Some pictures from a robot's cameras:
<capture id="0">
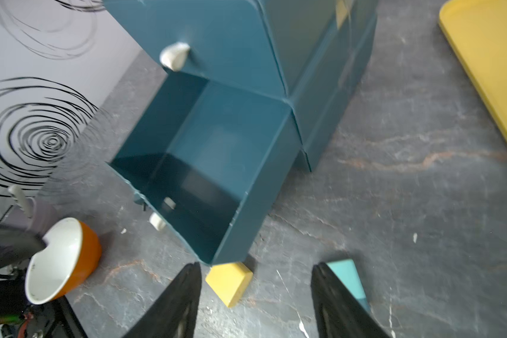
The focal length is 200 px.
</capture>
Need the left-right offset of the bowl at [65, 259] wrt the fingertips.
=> 0.342 m left.
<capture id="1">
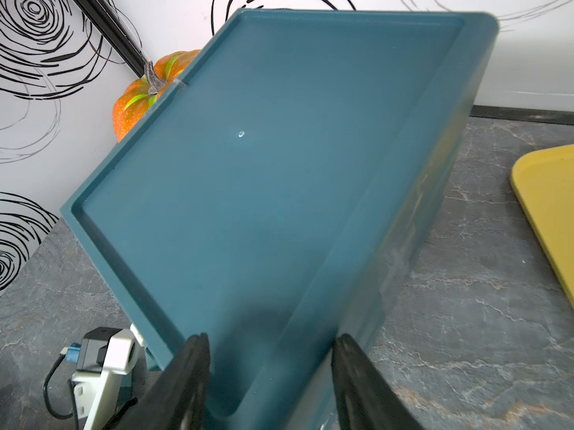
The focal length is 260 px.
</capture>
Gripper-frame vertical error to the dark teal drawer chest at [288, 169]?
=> 0.044 m up.
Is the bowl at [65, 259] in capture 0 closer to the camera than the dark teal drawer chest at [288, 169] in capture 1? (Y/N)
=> N.
